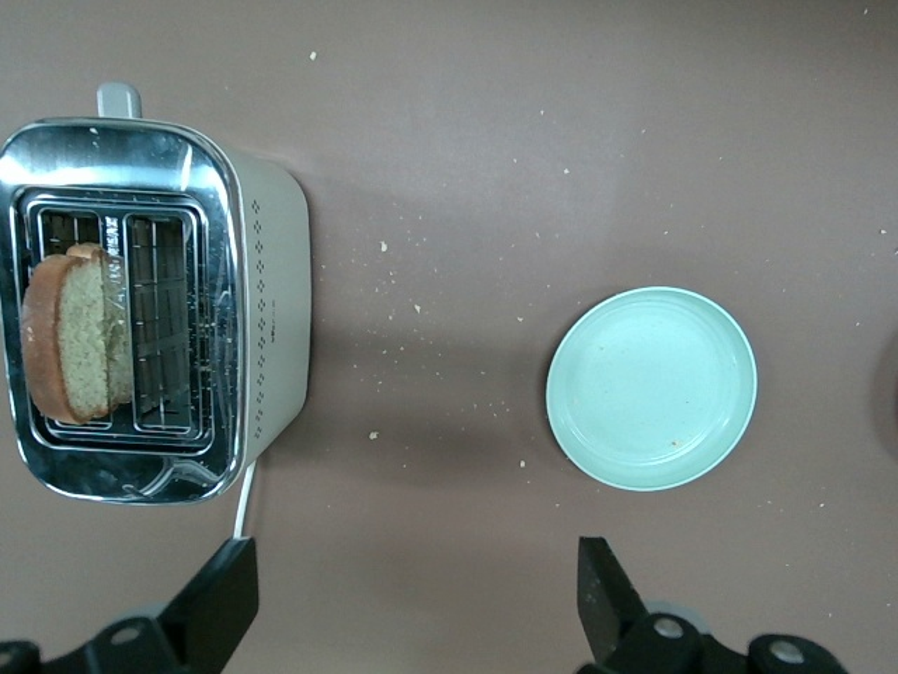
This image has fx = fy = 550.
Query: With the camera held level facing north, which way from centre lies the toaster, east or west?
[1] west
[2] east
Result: 1
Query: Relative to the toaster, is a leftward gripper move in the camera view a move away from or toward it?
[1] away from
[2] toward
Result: 2
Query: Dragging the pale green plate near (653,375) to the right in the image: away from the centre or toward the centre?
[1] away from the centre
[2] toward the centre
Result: 1
